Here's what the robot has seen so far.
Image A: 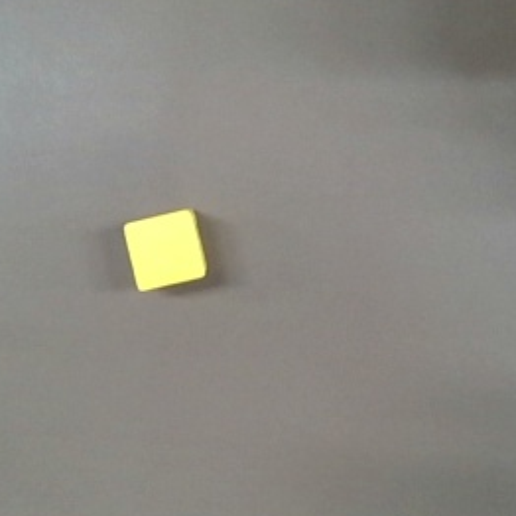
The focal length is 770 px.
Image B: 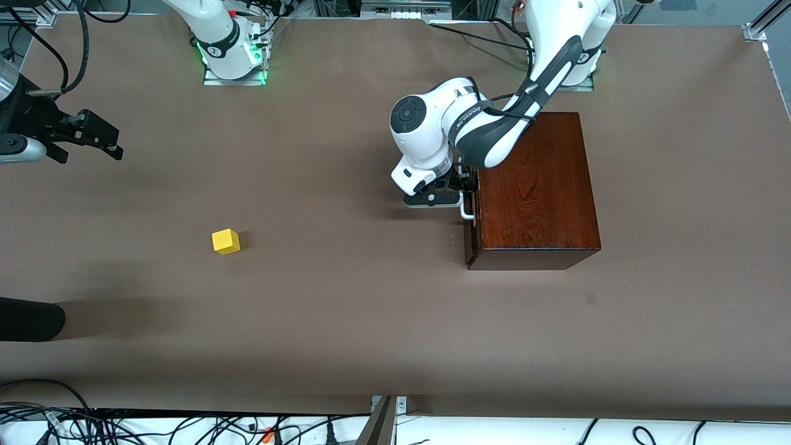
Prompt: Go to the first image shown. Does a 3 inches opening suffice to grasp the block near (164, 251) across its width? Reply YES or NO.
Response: YES

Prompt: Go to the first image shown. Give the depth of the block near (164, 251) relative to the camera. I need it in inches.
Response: 21.2 inches

